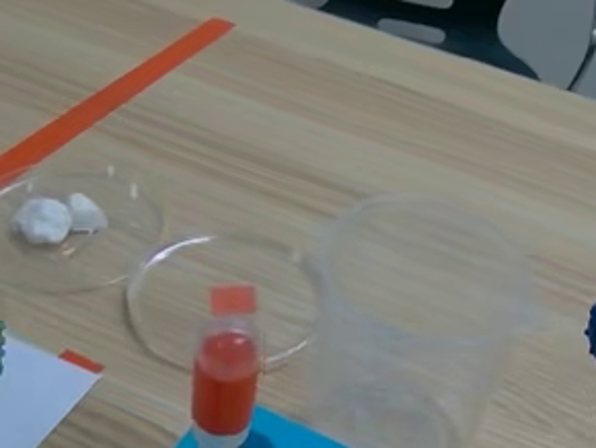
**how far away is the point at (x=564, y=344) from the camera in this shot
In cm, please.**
Around 37.8 cm.

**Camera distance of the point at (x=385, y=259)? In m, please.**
0.298 m from the camera.

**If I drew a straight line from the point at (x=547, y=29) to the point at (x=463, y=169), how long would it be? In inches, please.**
Approximately 44.1 in.

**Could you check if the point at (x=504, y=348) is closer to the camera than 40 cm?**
Yep

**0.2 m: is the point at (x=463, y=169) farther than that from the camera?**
Yep

